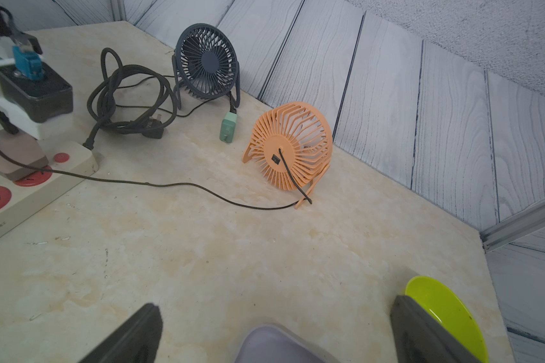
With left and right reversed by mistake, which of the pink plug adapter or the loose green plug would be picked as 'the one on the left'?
the loose green plug
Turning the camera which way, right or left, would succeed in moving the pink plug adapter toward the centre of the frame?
left
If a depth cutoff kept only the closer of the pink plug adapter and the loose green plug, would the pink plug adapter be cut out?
no
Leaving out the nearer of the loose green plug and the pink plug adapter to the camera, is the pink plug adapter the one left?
no
